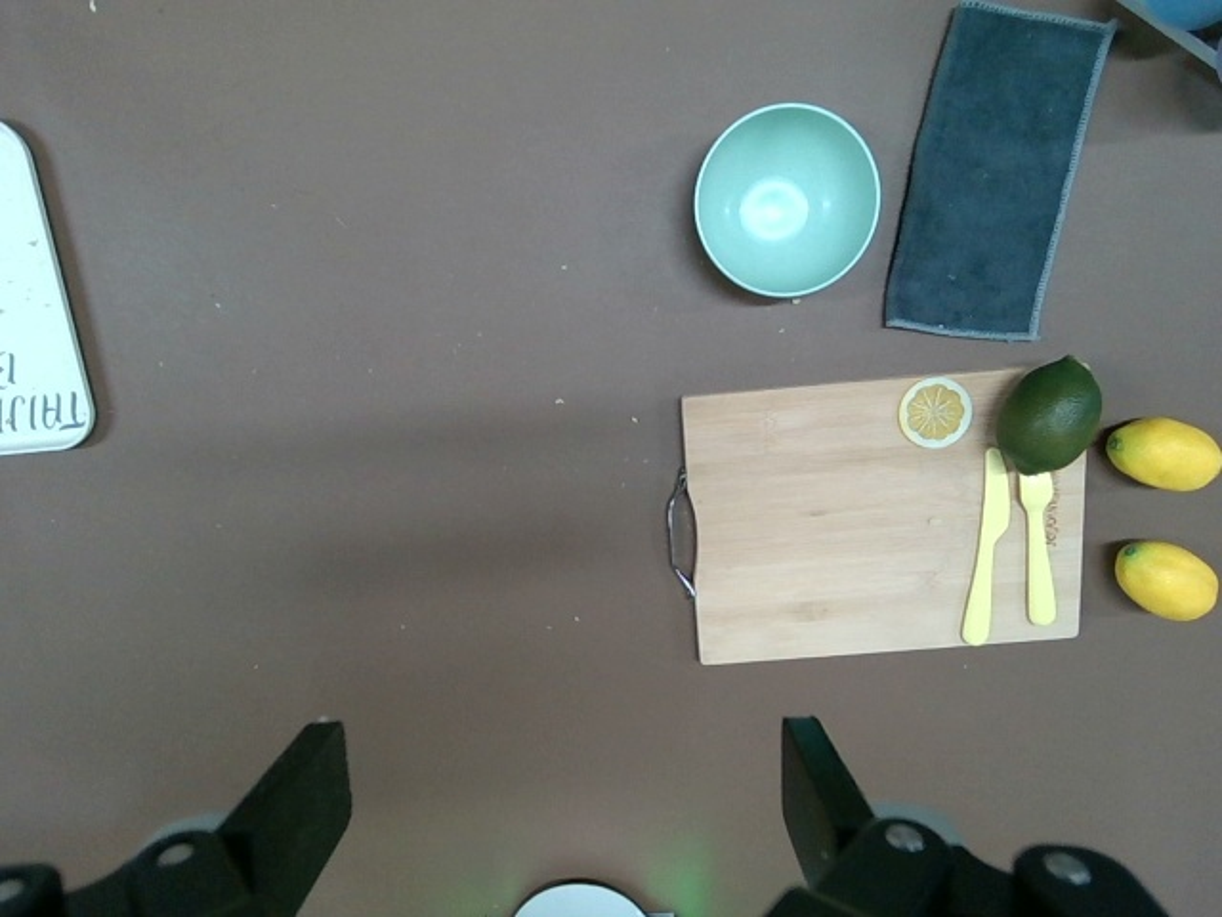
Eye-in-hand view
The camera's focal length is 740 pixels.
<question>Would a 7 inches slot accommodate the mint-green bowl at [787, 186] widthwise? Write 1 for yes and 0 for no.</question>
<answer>1</answer>
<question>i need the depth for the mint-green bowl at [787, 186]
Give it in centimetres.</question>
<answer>56.3 centimetres.</answer>
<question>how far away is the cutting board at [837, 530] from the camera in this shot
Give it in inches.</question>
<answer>24.5 inches.</answer>
